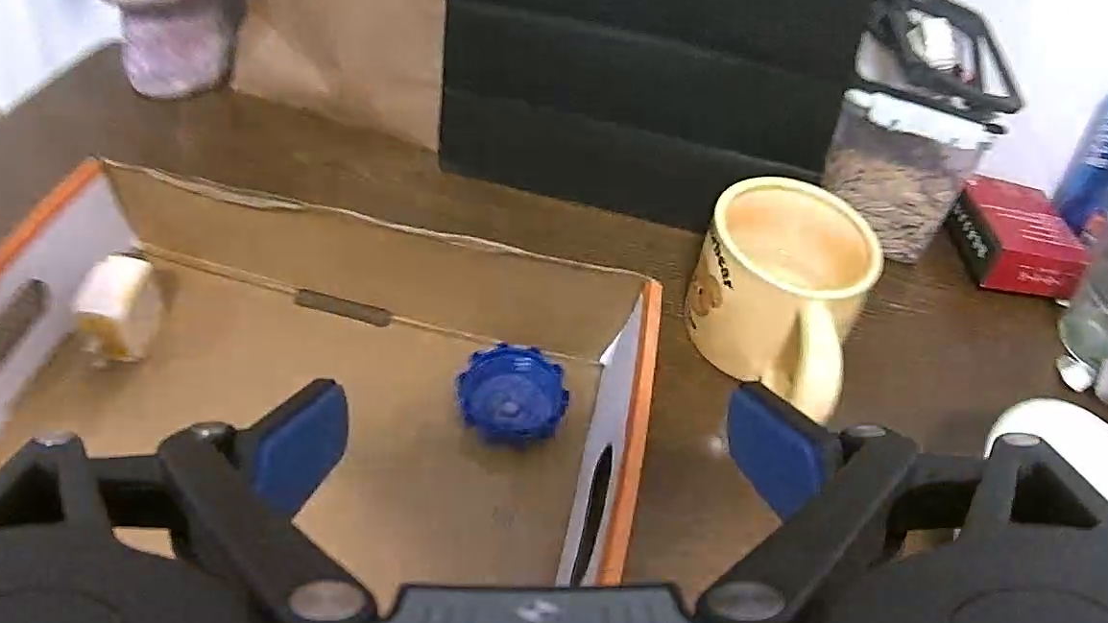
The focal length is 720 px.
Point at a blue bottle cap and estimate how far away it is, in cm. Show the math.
Position in the image: (511, 391)
Edges: (455, 390), (570, 401)
Span in the image = √((570 − 455)² + (401 − 390)²) = 116 px
Actual span ≈ 5.6 cm
Depth = focal length × actual span ÷ span in the image = 720 × 5.6 ÷ 116 = 34.8 cm
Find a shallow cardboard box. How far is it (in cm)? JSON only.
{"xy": [384, 289], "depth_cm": 38.3}
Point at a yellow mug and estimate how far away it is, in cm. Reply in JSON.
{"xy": [788, 289], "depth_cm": 33.2}
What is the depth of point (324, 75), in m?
0.533
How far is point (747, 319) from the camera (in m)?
0.355
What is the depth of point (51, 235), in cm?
33.5
